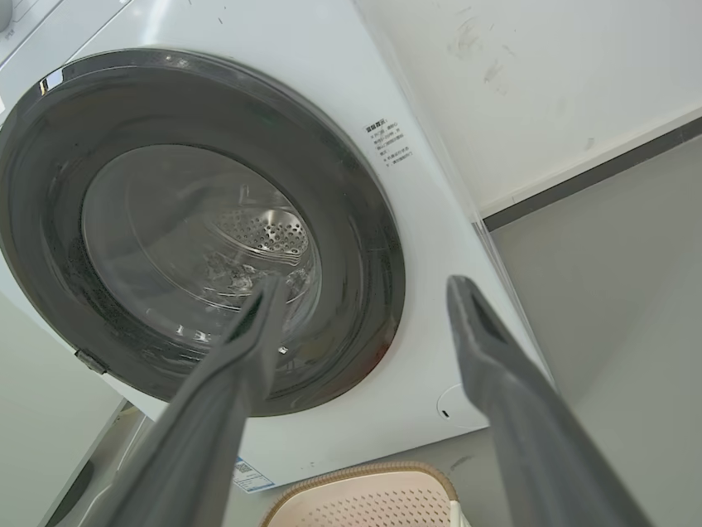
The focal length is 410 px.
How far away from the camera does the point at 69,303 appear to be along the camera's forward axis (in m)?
0.54

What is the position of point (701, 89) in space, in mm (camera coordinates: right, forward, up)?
(800, 889, 397)

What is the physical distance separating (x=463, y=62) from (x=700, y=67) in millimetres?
527

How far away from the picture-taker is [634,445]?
535 millimetres

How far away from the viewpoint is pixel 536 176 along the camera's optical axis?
1033 mm

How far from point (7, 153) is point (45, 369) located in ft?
3.57

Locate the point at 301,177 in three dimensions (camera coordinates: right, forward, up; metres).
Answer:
(-0.050, 0.412, 0.087)

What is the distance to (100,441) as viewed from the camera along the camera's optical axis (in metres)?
1.29

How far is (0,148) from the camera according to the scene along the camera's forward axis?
16.50 inches

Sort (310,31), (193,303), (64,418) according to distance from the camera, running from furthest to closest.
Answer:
(64,418)
(193,303)
(310,31)

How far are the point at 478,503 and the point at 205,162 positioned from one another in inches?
23.59

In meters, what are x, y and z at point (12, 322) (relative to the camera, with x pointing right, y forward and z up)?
(-1.004, 1.201, -0.176)

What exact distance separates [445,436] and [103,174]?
614mm

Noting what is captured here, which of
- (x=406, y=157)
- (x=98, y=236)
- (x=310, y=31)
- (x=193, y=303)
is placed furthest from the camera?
(x=193, y=303)

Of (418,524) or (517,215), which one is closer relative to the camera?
(418,524)

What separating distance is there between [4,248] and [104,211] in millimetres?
123

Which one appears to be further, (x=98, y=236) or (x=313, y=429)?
(x=313, y=429)

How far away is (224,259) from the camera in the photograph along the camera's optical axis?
56.8 centimetres

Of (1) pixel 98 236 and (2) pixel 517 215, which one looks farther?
(2) pixel 517 215

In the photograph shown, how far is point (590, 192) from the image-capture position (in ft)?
3.32

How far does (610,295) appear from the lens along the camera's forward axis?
745 mm

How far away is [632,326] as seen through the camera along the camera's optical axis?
671 millimetres

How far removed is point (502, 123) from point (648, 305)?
0.53m
